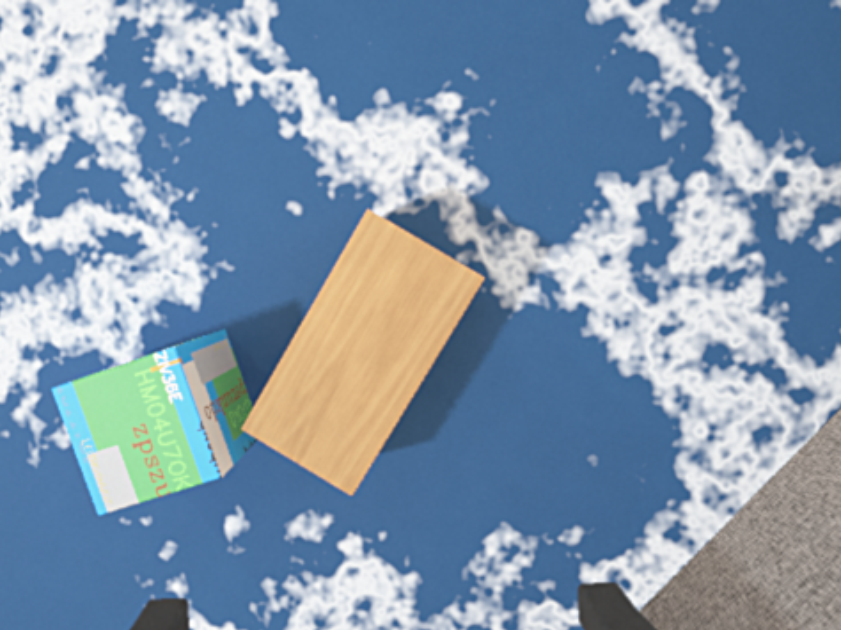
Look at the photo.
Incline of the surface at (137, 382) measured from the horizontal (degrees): 0°
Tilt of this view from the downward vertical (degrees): 5°
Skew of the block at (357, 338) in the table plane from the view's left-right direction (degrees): 59°
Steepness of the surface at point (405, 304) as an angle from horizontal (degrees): 0°
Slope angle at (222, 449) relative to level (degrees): 89°
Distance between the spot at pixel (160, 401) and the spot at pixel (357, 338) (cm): 11.2cm
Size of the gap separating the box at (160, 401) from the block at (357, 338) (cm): 1.4cm
